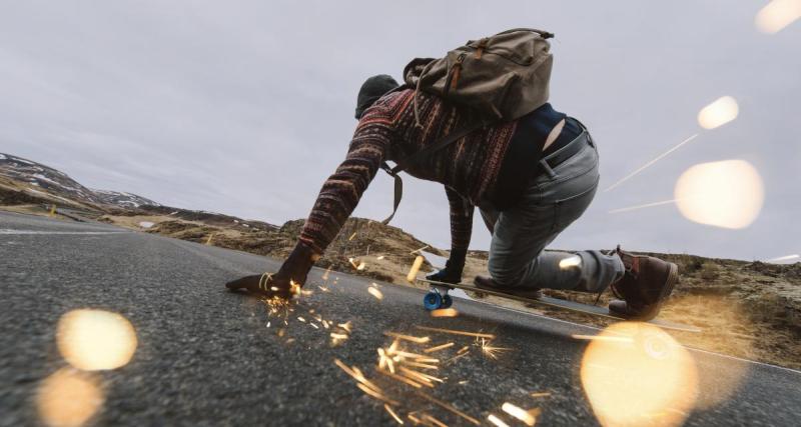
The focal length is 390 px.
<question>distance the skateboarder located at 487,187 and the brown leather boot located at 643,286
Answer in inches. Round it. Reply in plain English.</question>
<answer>Straight-line distance, the skateboarder located at 487,187 to the brown leather boot located at 643,286: 28 in.</answer>
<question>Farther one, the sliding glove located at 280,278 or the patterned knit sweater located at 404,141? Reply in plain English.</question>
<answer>Between the sliding glove located at 280,278 and the patterned knit sweater located at 404,141, the one lying at greater depth is the patterned knit sweater.</answer>
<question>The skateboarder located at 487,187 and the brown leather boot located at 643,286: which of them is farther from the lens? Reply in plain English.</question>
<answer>Of the skateboarder located at 487,187 and the brown leather boot located at 643,286, the more remote from the camera is the brown leather boot.</answer>
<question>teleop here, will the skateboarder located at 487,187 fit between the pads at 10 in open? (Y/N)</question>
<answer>N</answer>
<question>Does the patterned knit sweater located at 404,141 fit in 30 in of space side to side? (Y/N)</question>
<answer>Y</answer>
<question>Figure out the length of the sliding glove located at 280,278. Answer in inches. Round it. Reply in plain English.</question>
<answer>The length of the sliding glove located at 280,278 is about 9 in.</answer>
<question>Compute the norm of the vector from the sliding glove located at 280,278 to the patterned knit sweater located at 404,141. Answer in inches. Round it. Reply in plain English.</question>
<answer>A string stretched from the sliding glove located at 280,278 to the patterned knit sweater located at 404,141 would measure 21 in.</answer>
